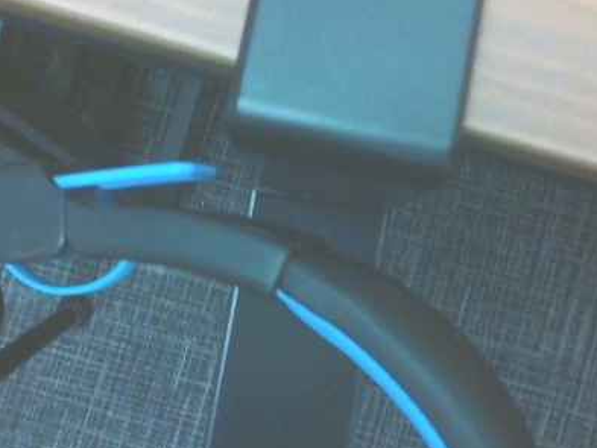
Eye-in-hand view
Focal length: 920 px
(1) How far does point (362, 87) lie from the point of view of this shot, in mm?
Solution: 158 mm.
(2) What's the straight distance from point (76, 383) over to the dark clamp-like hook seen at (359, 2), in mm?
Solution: 840 mm.
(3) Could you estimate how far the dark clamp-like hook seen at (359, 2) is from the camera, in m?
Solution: 0.16 m.
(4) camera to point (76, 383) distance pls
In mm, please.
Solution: 942 mm.
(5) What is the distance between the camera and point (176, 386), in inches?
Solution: 37 in.
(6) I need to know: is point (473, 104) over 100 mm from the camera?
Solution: Yes.
